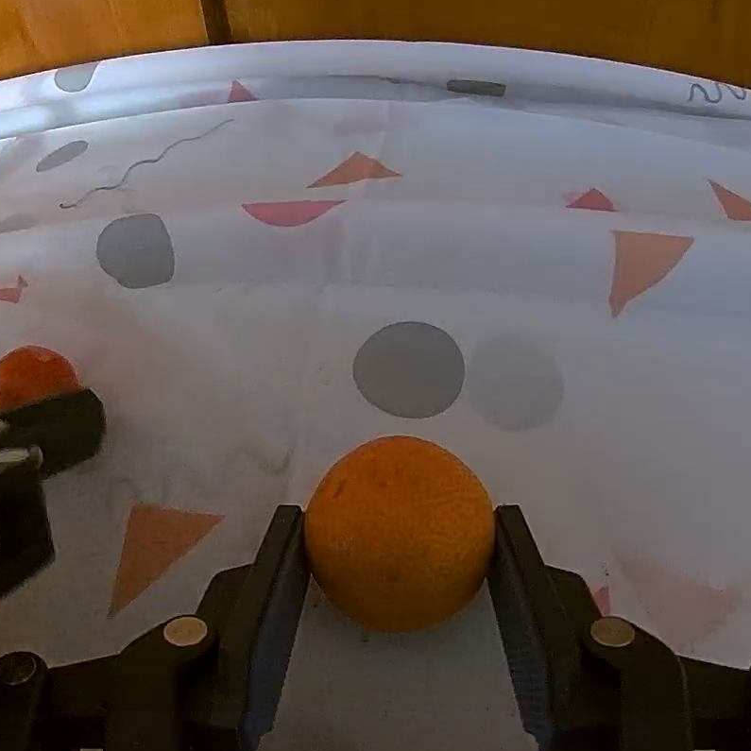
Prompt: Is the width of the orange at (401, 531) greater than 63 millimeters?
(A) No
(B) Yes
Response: A

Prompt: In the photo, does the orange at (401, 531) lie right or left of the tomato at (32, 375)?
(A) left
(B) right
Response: B

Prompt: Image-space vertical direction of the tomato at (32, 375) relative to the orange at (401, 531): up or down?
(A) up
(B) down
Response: A

